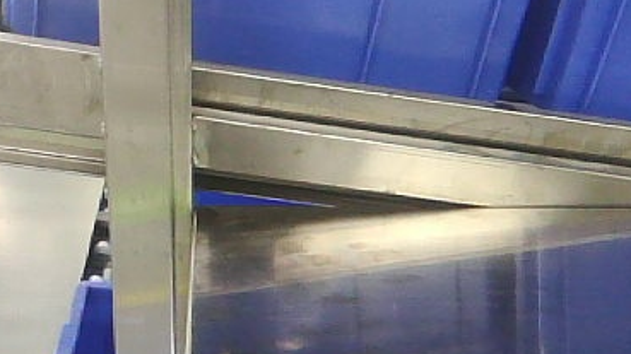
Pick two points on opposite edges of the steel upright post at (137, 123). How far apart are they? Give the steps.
Actual size ≈ 6.2 cm
Edges: (105, 124), (190, 123)
Apparent size = √((190 − 105)² + (124 − 123)²) = 85 px
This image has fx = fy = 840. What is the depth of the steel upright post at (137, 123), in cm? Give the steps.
Distance = focal length × actual size / apparent size = 840 × 6.2 / 85 = 61.3 cm
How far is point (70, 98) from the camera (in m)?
0.650
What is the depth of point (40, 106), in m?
0.653
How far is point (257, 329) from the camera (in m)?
0.478
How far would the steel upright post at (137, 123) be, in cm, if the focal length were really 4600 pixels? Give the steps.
Distance = focal length × actual size / apparent size = 4600 × 6.2 / 85 = 335.5 cm
